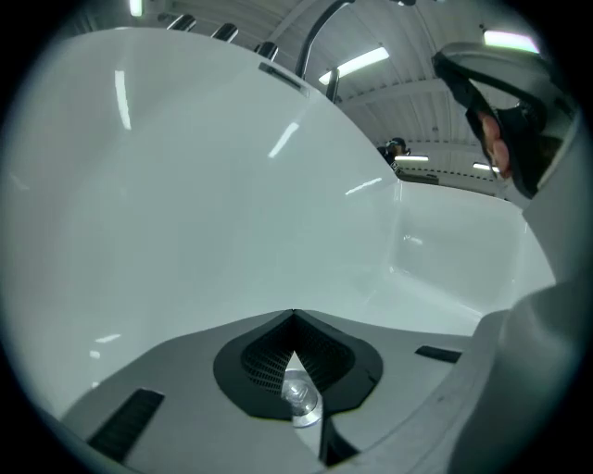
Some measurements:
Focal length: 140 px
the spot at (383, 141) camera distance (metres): 3.11
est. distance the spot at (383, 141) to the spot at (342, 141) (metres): 4.40
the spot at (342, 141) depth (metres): 0.29
